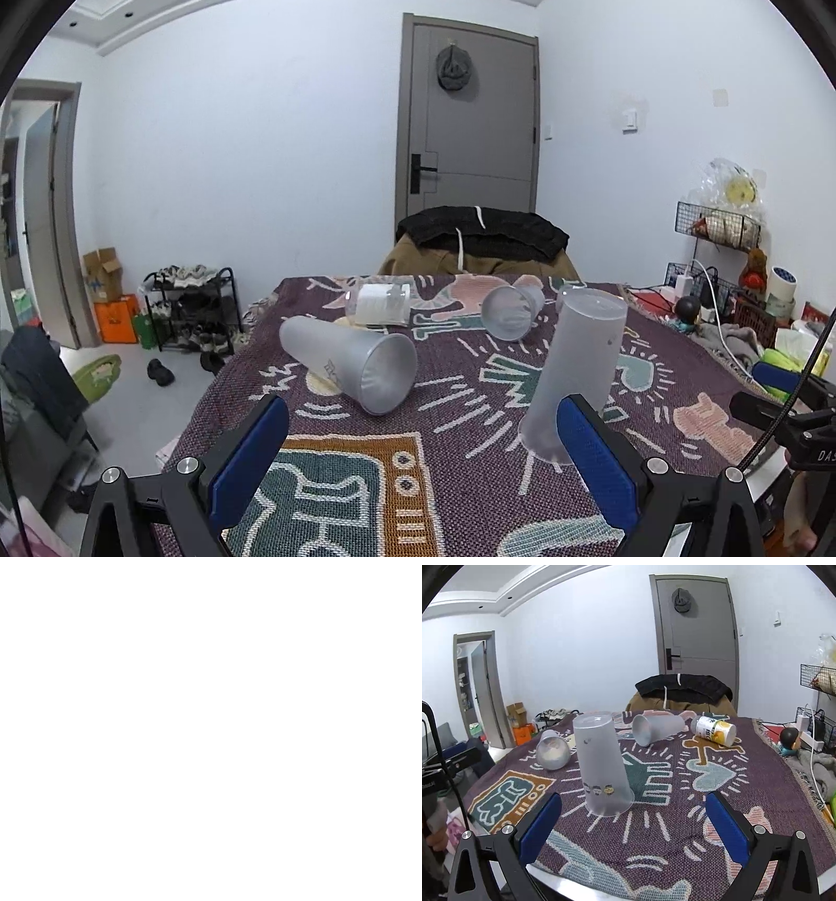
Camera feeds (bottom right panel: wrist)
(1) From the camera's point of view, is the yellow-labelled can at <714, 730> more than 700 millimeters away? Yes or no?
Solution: no
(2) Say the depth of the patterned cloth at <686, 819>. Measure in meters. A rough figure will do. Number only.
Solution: 0.22
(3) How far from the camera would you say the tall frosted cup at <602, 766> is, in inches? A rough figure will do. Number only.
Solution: 9
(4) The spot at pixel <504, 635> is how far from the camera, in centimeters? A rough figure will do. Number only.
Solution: 192
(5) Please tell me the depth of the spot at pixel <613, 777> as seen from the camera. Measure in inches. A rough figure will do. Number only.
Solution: 9
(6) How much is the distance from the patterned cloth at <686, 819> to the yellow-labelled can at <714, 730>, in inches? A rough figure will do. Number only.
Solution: 11
